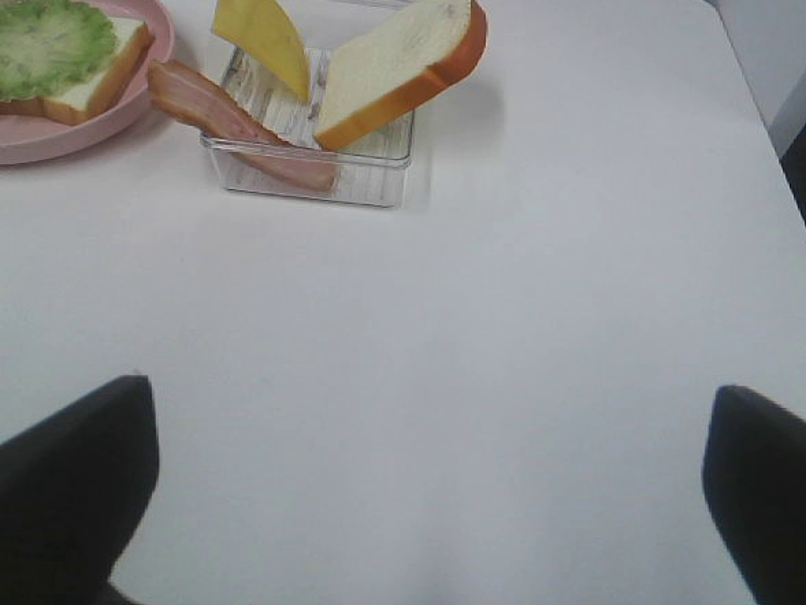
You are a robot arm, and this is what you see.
Question: Which direction, left or right in the image, do you nudge the reddish-brown bacon strip to move it nearer the bread slice at pixel (430,44)?
Answer: Right

Question: Scanning the gripper left-to-right across the camera view, does it line up with the reddish-brown bacon strip after or before crossing where it is now?
Answer: Before

Question: The bread slice at pixel (430,44) is not as close as the yellow cheese slice at pixel (251,19) to which side edge of the photo, right or left?
Answer: Left

Question: If I flick the yellow cheese slice at pixel (251,19) sideways toward whichever left-or-right border of the image is farthest, does it go left or right?
Answer: Right

